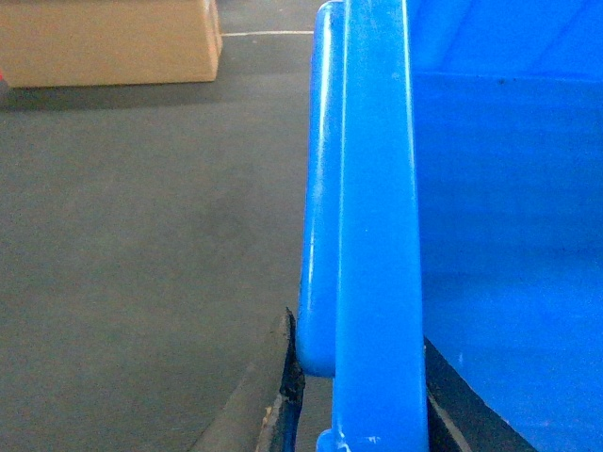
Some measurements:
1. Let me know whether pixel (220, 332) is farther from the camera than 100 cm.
No.
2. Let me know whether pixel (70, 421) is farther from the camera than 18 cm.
Yes.
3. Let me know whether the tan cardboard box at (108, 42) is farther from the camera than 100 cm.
No.
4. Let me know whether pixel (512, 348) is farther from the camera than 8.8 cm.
Yes.
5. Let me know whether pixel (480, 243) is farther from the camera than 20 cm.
Yes.
